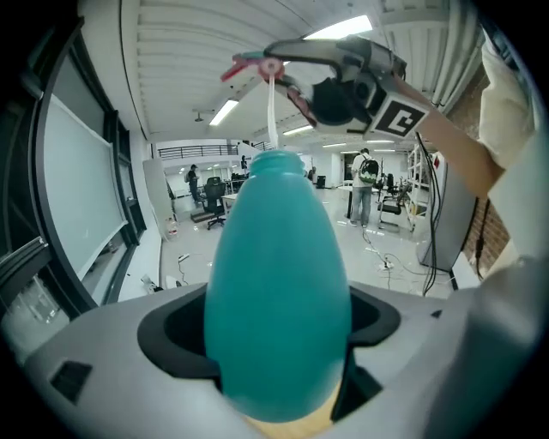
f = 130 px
Prompt: Give me the difference in range between the surface at (x=194, y=228) and the surface at (x=350, y=270), the first being farther. Round it.
Response: About 1.6 metres

Prompt: Depth comparison between the surface at (x=170, y=213) and the surface at (x=188, y=250): which is farther?
Response: The surface at (x=170, y=213)

Prompt: At what distance from the camera does the surface at (x=202, y=235) appear? Round it.
Response: About 2.7 metres

Prompt: how far is it the surface at (x=188, y=250) to the surface at (x=350, y=270)
Round it.
Response: About 2.7 metres

Prompt: I'd like the distance from the camera to the surface at (x=214, y=108). Round it.
Response: About 2.3 metres

Prompt: Depth to the surface at (x=184, y=123), please. Round it.
Response: About 2.6 metres

Prompt: Estimate the true distance between the surface at (x=170, y=213) and the surface at (x=184, y=123). Round it.
Response: About 2.5 metres

